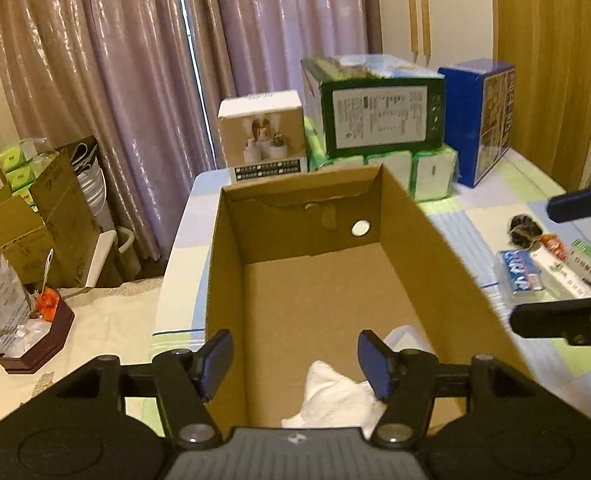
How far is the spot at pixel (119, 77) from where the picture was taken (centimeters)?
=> 126.5 cm
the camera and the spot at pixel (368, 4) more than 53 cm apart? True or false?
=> True
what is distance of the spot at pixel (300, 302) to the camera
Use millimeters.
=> 432 mm
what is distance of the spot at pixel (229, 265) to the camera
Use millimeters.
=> 391 mm
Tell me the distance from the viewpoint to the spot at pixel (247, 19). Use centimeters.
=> 122.9 cm
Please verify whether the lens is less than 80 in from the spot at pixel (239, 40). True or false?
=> True
